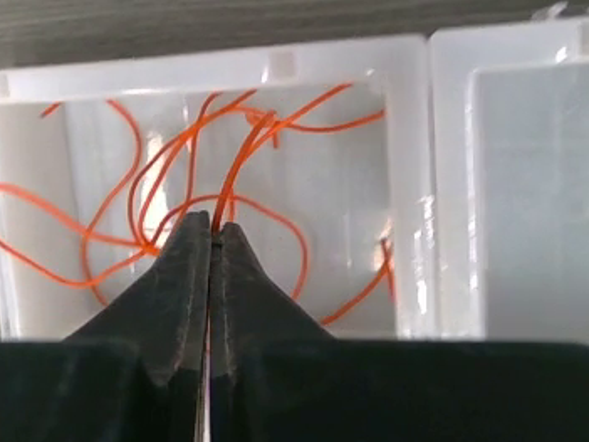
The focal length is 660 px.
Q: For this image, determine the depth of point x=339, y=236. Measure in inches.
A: 10.0 in
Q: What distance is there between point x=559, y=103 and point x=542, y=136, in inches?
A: 0.5 in
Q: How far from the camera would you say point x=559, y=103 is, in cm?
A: 22.3 cm
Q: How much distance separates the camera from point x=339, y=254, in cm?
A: 25.7 cm
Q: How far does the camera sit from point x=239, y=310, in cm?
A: 9.2 cm
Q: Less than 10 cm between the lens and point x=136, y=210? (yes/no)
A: no
